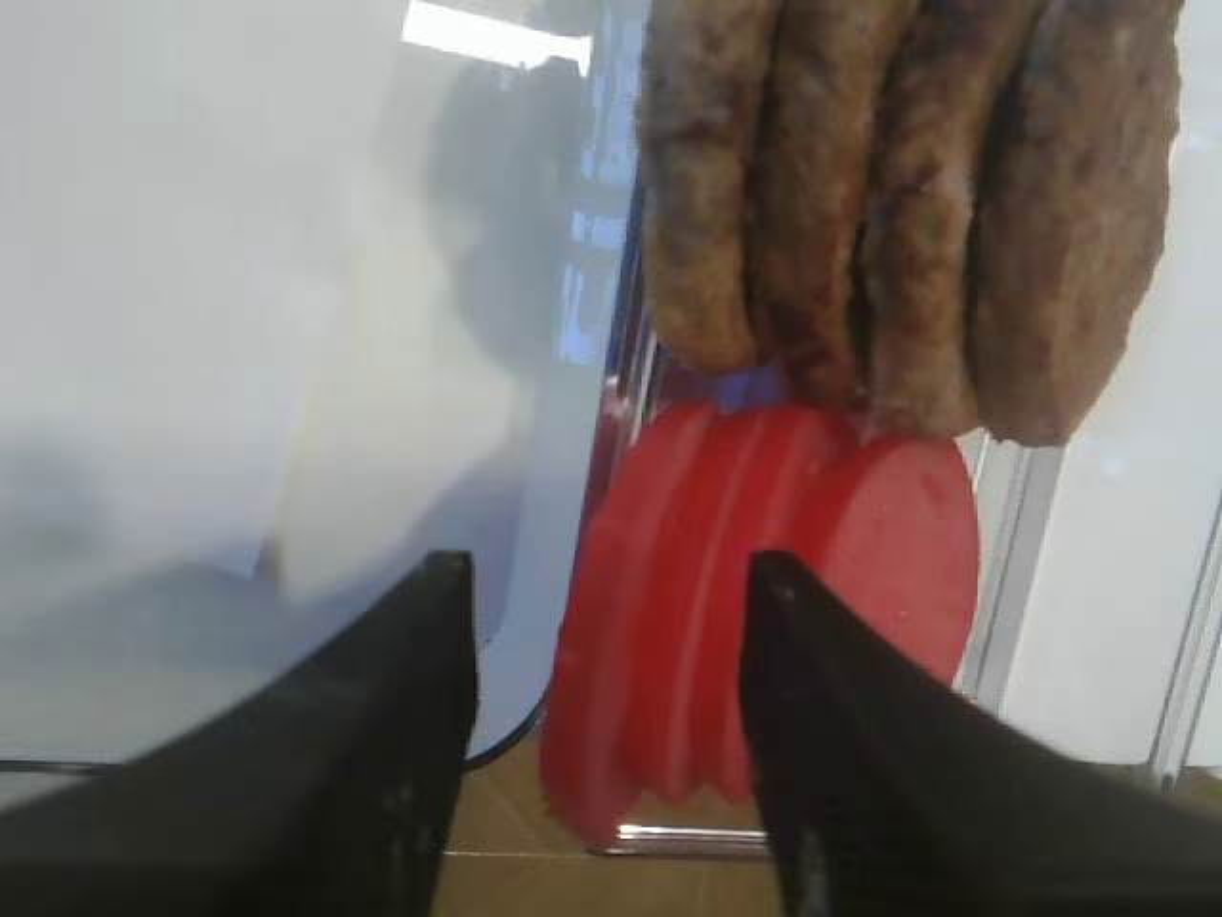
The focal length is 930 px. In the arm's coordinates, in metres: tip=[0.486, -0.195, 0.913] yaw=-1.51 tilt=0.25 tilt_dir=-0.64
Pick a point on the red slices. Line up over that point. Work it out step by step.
Red slices: pixel (715, 526)
Going straight down, the gripper lands at: (593, 574)
Offset right in the picture ≈ 0.023 m
Offset up in the picture ≈ 0.003 m
Picture right, in the arm's axes = (cos(yaw), sin(yaw)) = (cos(-1.51), sin(-1.51)) = (0.061, -0.998)
Picture up, in the arm's axes = (-sin(yaw), cos(yaw)) = (0.998, 0.061)
Move = offset right * picture right + offset up * picture up = 0.023 * (0.061, -0.998) + 0.003 * (0.998, 0.061) = (0.004, -0.023) m
Target = tip + move = (0.486, -0.195) + (0.004, -0.023) = (0.490, -0.218) m
Length of the move = sqrt(0.004^2 + (-0.023)^2) = 0.023 m
Lined up to begin with (within 0.02 m)? 0.023 >= 0.02, so no
